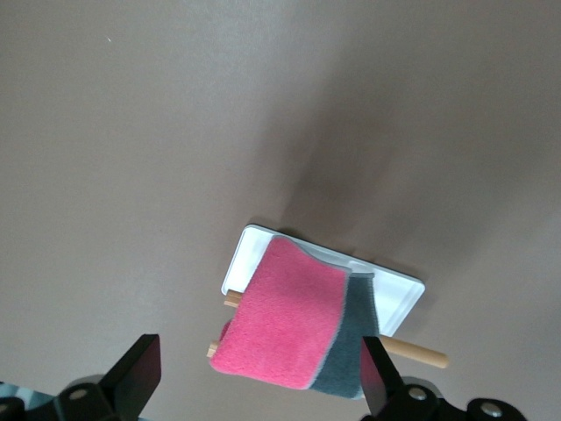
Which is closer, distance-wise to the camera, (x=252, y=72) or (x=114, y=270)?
(x=252, y=72)

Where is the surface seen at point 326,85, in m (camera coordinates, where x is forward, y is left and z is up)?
(0.330, -0.042, 0.125)

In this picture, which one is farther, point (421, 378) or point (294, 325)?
point (421, 378)

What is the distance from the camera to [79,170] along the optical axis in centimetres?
36.7

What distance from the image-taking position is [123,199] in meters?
0.382

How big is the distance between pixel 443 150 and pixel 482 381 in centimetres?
38.9

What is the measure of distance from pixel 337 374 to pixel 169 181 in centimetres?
26.3

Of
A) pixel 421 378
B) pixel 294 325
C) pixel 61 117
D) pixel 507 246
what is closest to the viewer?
pixel 294 325

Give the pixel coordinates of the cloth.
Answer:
(289, 329)

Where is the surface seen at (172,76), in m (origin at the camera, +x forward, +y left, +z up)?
(0.326, 0.107, 0.133)

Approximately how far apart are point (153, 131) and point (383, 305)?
350 millimetres

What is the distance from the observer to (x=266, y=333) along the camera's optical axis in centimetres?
31.1

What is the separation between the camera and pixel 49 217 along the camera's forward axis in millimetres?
391

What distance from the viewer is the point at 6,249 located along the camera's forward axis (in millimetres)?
410

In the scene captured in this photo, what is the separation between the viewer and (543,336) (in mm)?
479

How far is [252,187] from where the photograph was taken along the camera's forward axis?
14.83 inches

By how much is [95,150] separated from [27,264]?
0.615 feet

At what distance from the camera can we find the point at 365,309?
1.166 feet
